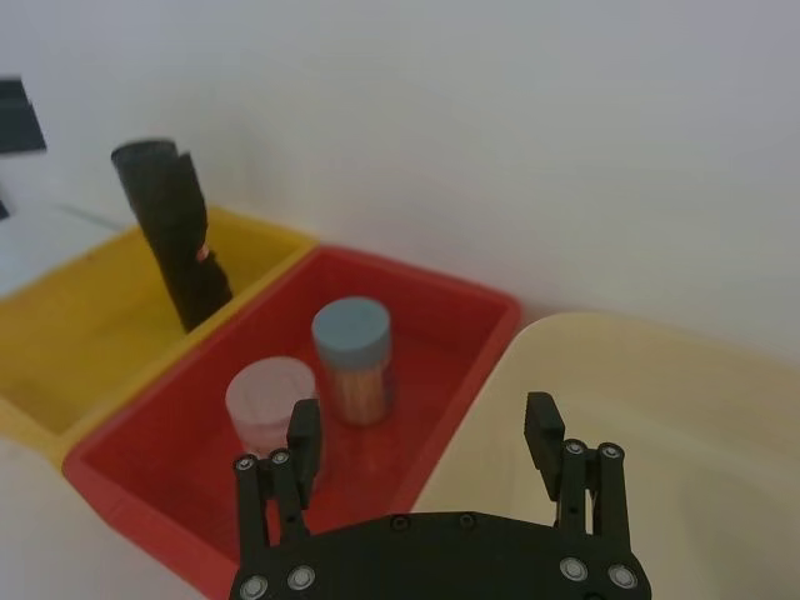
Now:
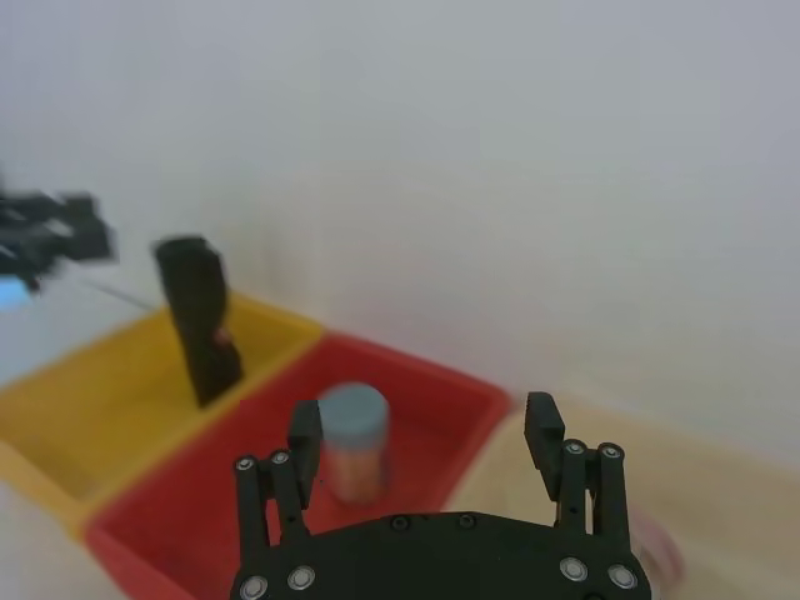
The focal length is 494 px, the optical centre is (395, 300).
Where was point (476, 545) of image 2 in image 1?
on the gripper
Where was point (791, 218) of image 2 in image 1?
out of view
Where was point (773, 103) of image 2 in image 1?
out of view
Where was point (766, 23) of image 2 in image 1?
out of view
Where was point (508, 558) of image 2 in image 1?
on the gripper
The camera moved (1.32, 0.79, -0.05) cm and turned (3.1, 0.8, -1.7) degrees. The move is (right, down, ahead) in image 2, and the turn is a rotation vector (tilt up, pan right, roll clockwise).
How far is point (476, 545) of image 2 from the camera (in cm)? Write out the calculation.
Same point in image 1: it moves with the camera, so can't triangulate
Depth ≈ 10.6 cm
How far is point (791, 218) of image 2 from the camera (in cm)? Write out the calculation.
Same point in image 1: out of view, so can't triangulate
Depth ≈ 26.4 cm
